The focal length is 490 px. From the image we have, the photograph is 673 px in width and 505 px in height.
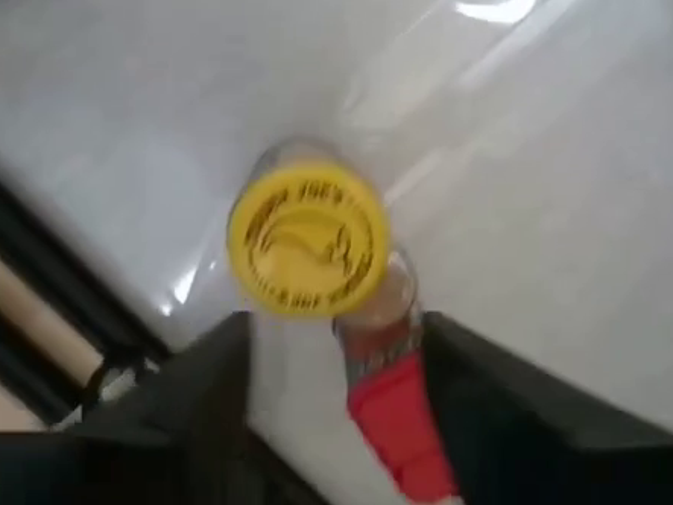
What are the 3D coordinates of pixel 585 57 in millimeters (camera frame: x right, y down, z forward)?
(119, -94, 245)

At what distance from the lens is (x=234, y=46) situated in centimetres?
22.9

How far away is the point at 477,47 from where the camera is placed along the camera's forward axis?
239 mm

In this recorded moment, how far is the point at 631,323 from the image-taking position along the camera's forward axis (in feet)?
0.96

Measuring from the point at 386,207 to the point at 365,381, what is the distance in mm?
99

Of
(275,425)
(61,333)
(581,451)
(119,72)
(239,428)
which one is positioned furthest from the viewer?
(275,425)

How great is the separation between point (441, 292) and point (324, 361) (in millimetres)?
76

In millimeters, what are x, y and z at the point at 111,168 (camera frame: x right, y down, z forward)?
(-114, -43, 240)

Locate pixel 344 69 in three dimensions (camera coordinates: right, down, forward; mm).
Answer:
(3, -88, 237)

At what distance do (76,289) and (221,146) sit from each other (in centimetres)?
10.8

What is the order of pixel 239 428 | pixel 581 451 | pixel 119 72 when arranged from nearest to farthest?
pixel 581 451
pixel 239 428
pixel 119 72

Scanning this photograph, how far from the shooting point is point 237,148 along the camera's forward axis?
24.3 cm

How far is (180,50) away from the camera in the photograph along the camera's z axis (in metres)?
0.23

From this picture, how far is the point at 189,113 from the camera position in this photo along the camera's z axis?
9.29 inches

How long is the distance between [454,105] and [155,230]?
0.16m

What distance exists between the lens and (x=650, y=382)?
30.5 centimetres

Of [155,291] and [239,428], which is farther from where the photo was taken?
[155,291]

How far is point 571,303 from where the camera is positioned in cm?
28.5

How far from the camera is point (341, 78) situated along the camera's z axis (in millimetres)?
238

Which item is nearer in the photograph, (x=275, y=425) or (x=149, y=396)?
(x=149, y=396)

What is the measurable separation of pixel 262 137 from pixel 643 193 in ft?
0.66

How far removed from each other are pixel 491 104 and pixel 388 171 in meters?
0.06

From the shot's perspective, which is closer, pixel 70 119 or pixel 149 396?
pixel 149 396
